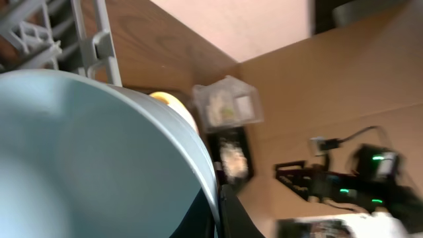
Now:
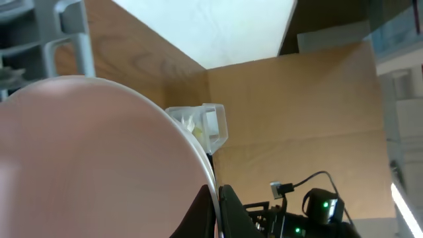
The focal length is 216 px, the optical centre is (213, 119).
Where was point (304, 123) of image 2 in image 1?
[350, 102]
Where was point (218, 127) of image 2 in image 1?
[252, 111]
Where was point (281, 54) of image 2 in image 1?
[315, 33]
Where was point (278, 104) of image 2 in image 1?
[317, 85]
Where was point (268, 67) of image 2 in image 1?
[302, 49]
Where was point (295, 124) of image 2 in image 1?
[340, 104]
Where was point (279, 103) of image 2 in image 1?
[319, 84]
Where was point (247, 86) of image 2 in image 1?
[282, 72]
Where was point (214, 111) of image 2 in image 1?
[247, 95]
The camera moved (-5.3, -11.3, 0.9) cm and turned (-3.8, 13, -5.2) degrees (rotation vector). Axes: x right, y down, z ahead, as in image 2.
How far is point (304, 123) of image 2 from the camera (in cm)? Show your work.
In image 1: (350, 102)
Lens distortion: small
With the camera's turn undone = (350, 102) rotated by (3.8, -13, 5.2) degrees = (291, 99)
Shift in y = 99 − 123 = -24 px
Pixels from centre = 99 − 119 = -20 px
Depth = (focal length × move down − pixels from centre × move ahead) ÷ shift = (216 × (-11.3) − (-20) × 0.9) ÷ (-24) = (-2440.8 − (-18)) ÷ (-24) = -2422.8 ÷ (-24) = 101.0 cm
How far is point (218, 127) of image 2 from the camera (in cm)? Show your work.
In image 1: (252, 111)
Lens distortion: small
With the camera's turn undone = (252, 111) rotated by (3.8, -13, 5.2) degrees = (204, 98)
Shift in y = 98 − 127 = -29 px
Pixels from centre = 98 − 119 = -21 px
Depth = (focal length × move down − pixels from centre × move ahead) ÷ shift = (216 × (-11.3) − (-21) × 0.9) ÷ (-29) = (-2440.8 − (-18.9)) ÷ (-29) = -2421.9 ÷ (-29) = 83.5 cm
